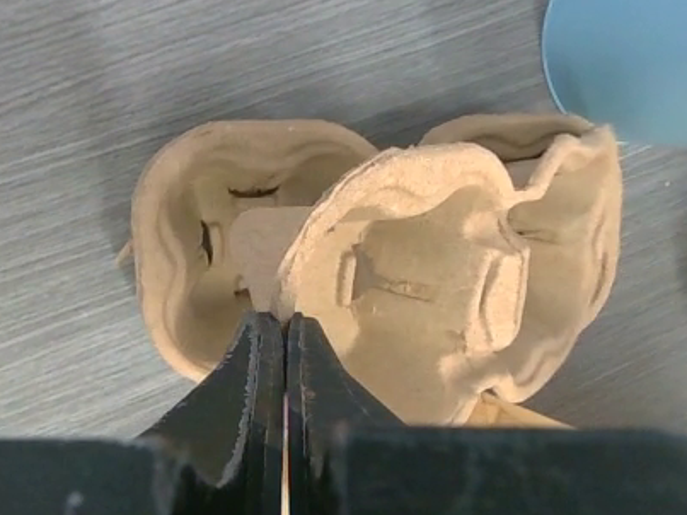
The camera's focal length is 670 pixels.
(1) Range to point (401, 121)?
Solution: Roughly 32.7 centimetres.
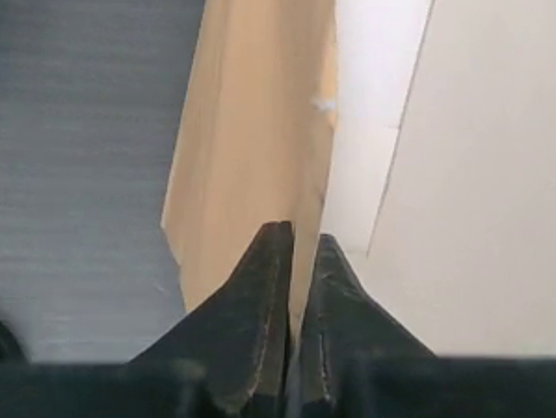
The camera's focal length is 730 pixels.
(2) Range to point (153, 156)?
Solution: Roughly 48.1 centimetres.
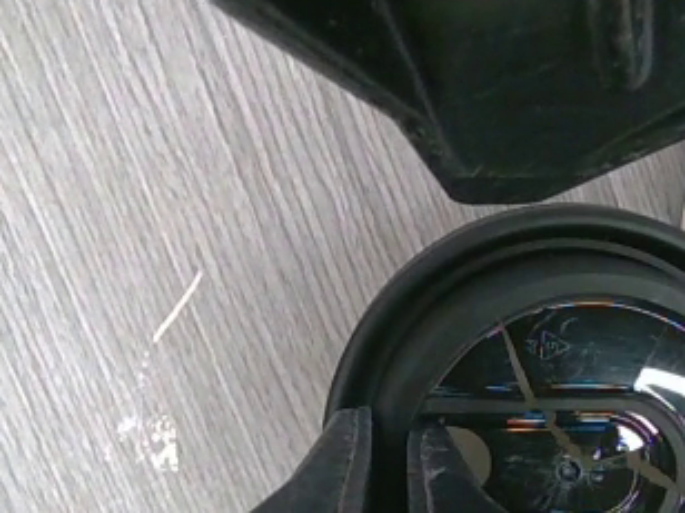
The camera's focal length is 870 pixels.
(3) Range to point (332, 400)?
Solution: Roughly 15.2 centimetres.
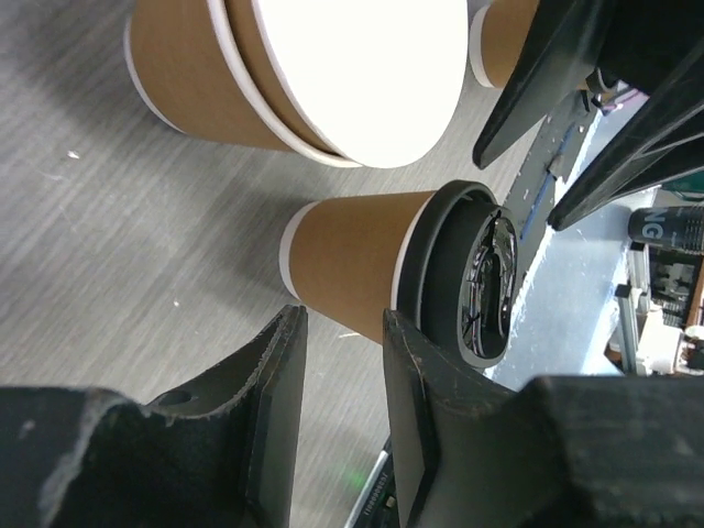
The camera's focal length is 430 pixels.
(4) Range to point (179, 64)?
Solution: Roughly 12.7 centimetres.
